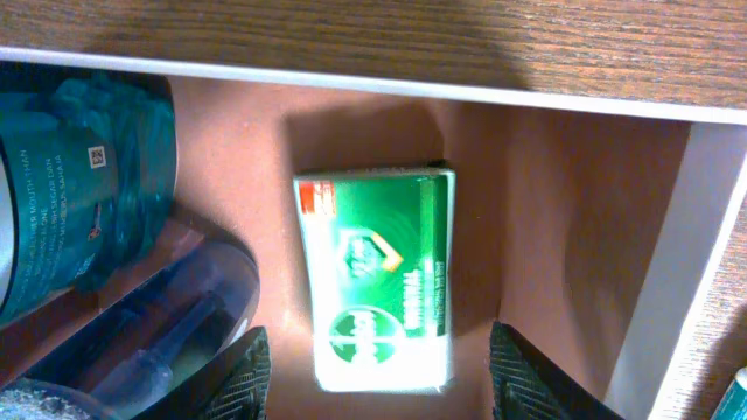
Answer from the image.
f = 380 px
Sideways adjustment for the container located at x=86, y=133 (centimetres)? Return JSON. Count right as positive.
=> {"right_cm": -8.7}
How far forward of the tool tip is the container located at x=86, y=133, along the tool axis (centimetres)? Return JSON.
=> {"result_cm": 4.1}
